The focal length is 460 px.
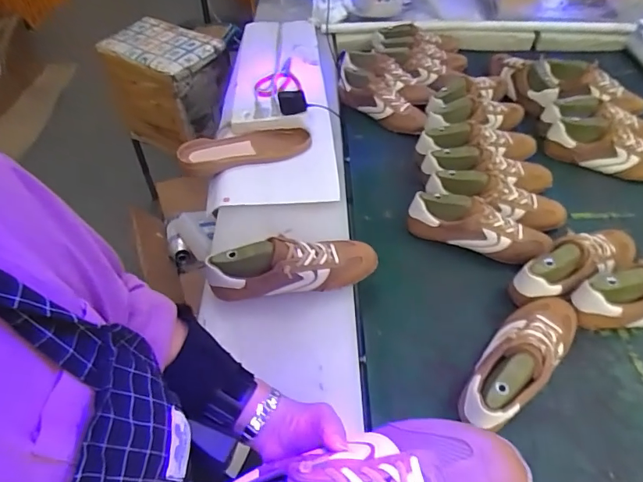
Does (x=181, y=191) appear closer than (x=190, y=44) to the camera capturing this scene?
No

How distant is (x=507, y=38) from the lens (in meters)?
1.344

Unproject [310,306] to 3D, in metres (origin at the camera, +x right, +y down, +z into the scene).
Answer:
(-0.016, 0.103, 0.713)

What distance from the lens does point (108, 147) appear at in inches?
74.54

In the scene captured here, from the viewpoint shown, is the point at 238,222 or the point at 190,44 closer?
the point at 238,222

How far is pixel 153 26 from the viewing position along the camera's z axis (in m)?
1.623

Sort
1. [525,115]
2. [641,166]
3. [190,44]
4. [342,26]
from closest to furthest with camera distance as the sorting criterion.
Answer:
1. [641,166]
2. [525,115]
3. [342,26]
4. [190,44]

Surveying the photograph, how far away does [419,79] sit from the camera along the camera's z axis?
4.009 ft

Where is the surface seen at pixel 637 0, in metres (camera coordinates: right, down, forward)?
(1.042, -0.793, 1.505)

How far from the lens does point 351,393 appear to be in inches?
25.19

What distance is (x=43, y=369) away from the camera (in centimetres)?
23.4

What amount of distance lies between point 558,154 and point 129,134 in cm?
154.9

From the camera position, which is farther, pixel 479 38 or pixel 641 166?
pixel 479 38

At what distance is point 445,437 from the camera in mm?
357

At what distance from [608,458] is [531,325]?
19.5cm

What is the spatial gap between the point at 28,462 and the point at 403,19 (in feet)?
4.678

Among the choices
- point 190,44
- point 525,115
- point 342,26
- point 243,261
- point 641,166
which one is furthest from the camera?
point 190,44

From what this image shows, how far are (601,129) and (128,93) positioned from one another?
1.476 m

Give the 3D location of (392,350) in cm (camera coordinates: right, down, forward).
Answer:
(11.2, 17.2, 71.6)

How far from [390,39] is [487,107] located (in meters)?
0.399

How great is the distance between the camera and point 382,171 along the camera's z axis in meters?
1.024

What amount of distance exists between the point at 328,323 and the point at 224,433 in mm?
300

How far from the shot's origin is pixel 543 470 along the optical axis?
606 millimetres
